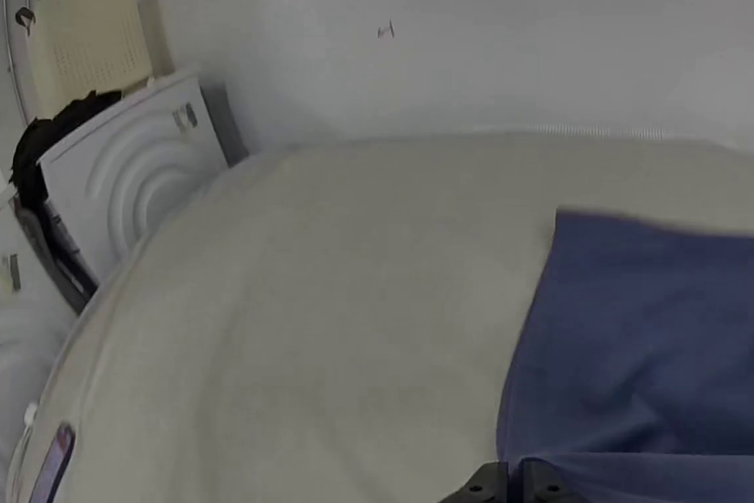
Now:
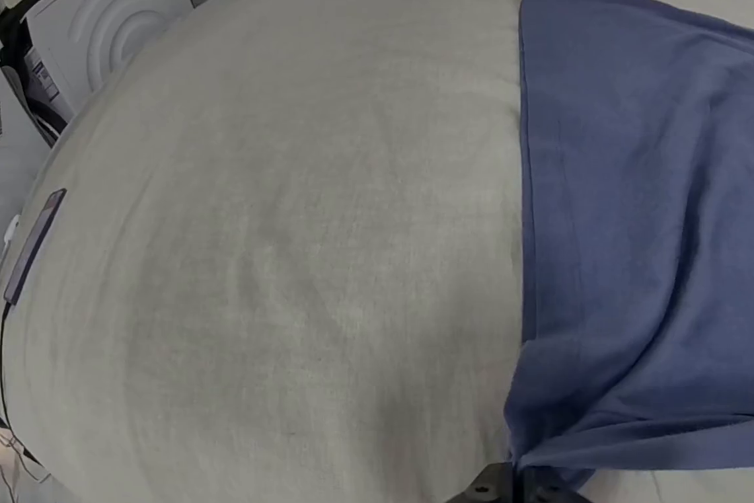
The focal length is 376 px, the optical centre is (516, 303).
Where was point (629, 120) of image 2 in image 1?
out of view
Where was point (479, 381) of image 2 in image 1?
out of view
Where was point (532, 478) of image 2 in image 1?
on the gripper
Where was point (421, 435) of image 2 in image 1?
out of view
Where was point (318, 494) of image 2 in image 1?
out of view
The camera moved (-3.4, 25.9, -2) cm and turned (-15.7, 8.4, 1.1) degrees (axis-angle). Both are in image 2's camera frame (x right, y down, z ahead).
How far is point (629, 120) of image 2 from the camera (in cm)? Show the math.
In image 1: out of view, so can't triangulate
Depth ≈ 23.6 cm
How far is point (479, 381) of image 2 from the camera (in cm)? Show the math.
In image 1: out of view, so can't triangulate
Depth ≈ 16.0 cm
